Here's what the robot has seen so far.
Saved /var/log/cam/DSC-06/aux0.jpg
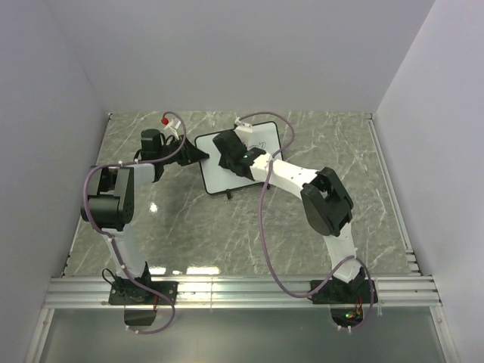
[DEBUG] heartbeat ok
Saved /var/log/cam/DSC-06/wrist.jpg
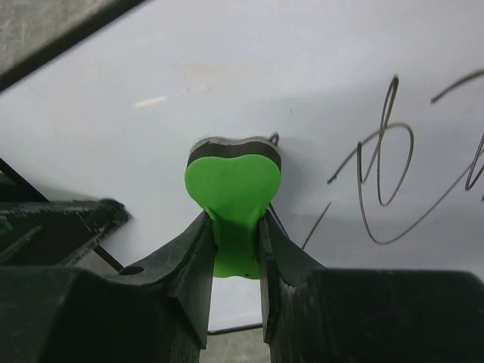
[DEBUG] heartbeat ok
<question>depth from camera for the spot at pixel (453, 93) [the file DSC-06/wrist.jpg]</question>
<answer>about 97 millimetres</answer>
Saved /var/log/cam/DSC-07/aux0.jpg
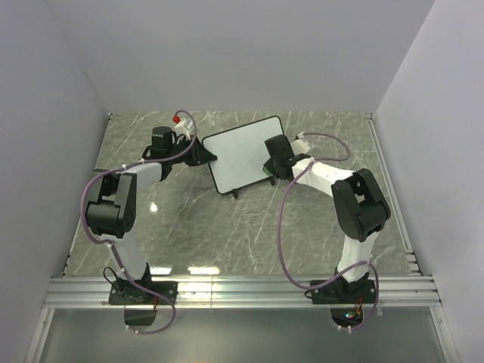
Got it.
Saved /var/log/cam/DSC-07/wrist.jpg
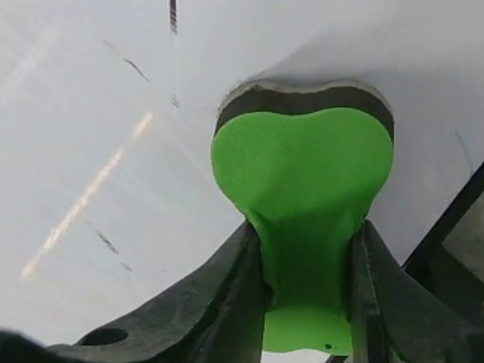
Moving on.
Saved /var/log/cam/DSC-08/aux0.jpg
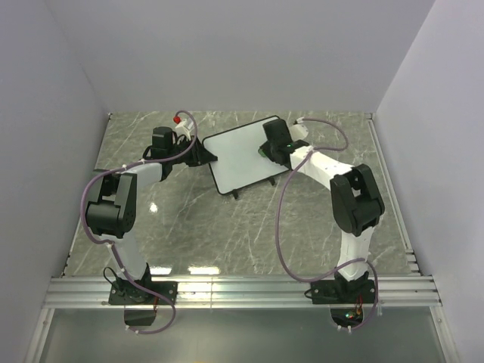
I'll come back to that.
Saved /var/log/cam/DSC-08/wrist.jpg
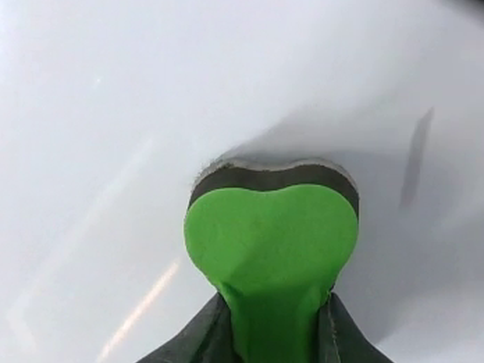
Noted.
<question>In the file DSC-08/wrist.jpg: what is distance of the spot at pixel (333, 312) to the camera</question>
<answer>about 123 millimetres</answer>
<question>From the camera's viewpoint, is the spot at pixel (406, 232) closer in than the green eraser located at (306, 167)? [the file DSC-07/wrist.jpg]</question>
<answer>no</answer>
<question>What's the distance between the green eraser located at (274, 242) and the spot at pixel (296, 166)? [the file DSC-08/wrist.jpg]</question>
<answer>about 18 millimetres</answer>
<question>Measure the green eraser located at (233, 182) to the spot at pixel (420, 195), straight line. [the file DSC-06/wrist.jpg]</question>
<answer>about 81 millimetres</answer>
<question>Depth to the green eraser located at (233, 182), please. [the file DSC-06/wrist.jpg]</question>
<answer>about 114 millimetres</answer>
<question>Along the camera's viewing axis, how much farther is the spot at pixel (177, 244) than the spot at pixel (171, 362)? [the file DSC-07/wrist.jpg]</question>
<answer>about 83 millimetres</answer>
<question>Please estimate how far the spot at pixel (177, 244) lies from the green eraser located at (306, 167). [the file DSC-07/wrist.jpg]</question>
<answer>about 50 millimetres</answer>
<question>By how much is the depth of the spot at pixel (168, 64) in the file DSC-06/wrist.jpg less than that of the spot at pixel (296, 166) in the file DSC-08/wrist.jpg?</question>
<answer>22 millimetres</answer>
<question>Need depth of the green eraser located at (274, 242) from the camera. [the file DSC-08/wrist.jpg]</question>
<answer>about 113 millimetres</answer>
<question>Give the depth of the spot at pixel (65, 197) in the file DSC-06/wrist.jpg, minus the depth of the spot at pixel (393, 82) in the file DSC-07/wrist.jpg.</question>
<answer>22 millimetres</answer>
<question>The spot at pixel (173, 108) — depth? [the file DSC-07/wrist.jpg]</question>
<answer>about 124 millimetres</answer>
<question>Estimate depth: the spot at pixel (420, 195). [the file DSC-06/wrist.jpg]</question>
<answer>about 127 millimetres</answer>
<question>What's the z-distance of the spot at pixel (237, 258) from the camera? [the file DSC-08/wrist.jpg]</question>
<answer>about 116 millimetres</answer>
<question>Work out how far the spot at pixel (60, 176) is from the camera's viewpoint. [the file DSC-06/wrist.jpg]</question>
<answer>about 136 millimetres</answer>
